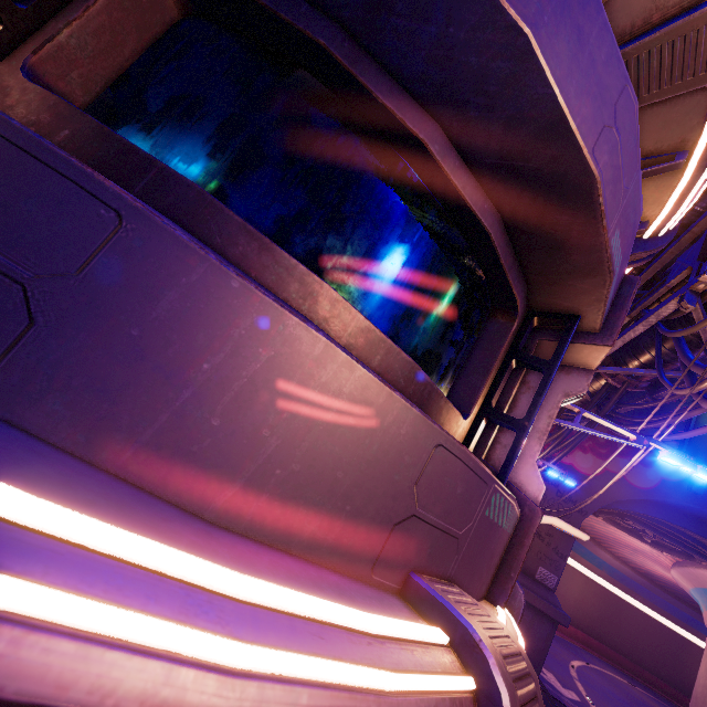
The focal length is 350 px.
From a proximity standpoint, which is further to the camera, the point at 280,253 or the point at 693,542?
the point at 693,542

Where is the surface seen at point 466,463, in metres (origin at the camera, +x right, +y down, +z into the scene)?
(0.51, 0.50, 1.60)

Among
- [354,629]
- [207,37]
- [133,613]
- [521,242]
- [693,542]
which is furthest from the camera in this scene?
[693,542]

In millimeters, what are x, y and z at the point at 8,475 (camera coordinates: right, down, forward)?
(-672, 238, 688)

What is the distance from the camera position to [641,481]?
18.7 meters

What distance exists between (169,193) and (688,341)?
33.7ft

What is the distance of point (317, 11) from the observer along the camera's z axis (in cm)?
184

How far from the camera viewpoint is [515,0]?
5.13ft

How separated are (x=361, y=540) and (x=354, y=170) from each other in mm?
1900

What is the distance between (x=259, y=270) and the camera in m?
1.64

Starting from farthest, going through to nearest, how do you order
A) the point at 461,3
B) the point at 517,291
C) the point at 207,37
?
the point at 517,291
the point at 207,37
the point at 461,3

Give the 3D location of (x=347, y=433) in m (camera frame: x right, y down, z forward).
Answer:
(-0.02, 0.28, 1.25)

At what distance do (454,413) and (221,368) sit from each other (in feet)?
6.02

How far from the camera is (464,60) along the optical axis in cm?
175

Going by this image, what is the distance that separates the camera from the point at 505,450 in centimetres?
333

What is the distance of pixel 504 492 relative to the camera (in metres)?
1.96

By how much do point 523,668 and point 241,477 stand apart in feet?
4.33

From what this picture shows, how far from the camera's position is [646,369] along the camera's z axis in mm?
8953

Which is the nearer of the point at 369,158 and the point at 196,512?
the point at 196,512

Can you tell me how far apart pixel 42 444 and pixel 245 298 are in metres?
0.63

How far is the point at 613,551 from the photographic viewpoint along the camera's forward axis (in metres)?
43.5

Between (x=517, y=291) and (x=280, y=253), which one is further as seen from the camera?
(x=517, y=291)

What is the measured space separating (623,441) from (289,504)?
6632mm
